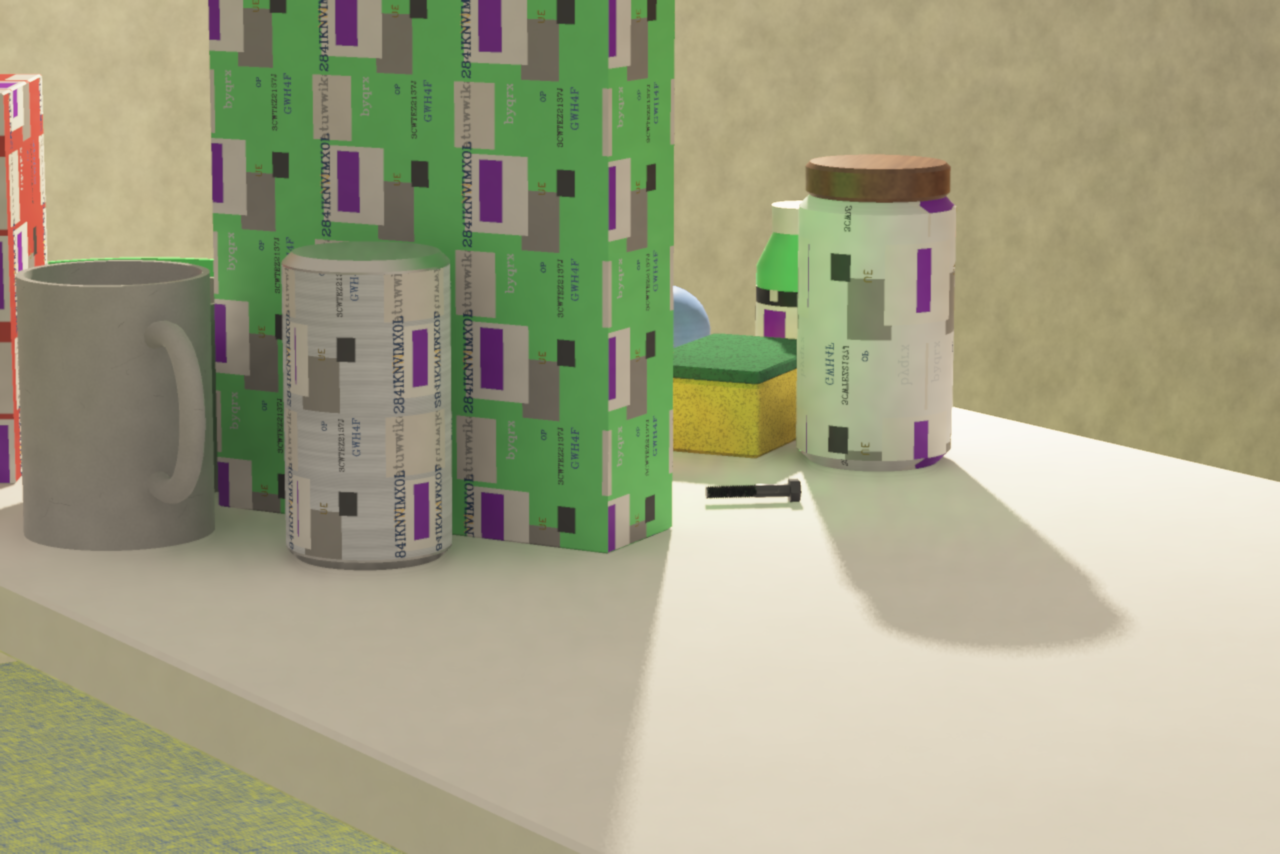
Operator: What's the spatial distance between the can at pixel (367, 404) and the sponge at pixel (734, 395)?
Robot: about 0.28 meters
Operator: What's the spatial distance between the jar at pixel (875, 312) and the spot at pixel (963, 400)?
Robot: about 4.03 meters
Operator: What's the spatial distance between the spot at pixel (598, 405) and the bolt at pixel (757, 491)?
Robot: about 0.13 meters
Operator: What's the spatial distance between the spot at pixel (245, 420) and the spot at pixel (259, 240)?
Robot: about 0.08 meters
